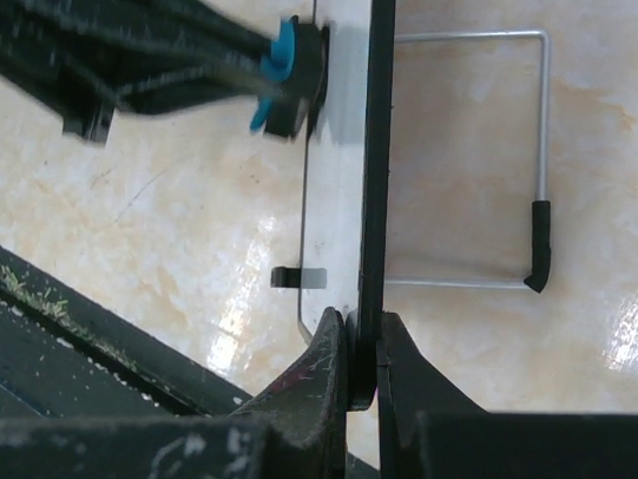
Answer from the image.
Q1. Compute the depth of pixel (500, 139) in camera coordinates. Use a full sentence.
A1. Pixel (500, 139) sits 11.6 inches from the camera.

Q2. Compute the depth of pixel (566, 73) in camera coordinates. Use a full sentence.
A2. Pixel (566, 73) sits 11.0 inches from the camera.

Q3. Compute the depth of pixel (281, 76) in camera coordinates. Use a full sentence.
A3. Pixel (281, 76) sits 8.9 inches from the camera.

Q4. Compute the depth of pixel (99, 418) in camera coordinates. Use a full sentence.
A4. Pixel (99, 418) sits 16.4 inches from the camera.

